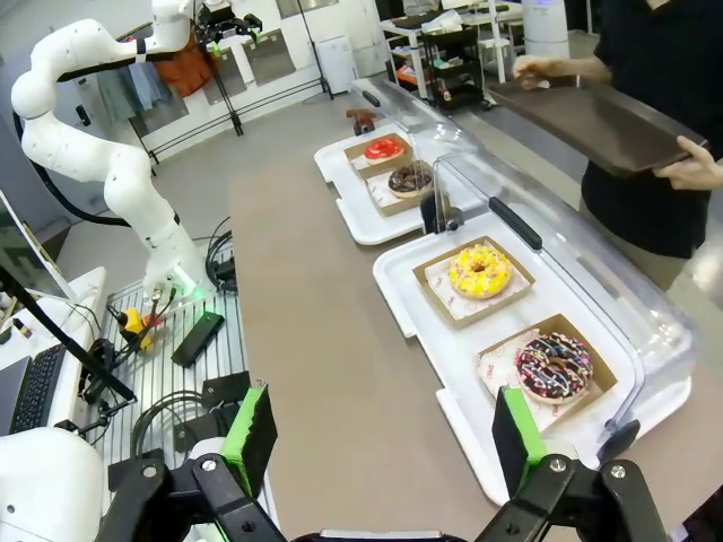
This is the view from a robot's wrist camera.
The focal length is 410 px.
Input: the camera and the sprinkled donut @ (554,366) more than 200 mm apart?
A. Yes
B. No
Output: A. Yes
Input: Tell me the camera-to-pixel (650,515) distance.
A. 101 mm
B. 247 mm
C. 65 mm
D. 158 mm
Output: C. 65 mm
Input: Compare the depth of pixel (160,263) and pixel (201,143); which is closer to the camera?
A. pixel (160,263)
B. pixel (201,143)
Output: A. pixel (160,263)
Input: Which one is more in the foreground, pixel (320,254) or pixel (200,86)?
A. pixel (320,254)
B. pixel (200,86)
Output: A. pixel (320,254)
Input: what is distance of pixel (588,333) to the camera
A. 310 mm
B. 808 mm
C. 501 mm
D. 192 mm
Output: C. 501 mm
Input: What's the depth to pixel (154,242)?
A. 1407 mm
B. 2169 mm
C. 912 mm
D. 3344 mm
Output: C. 912 mm
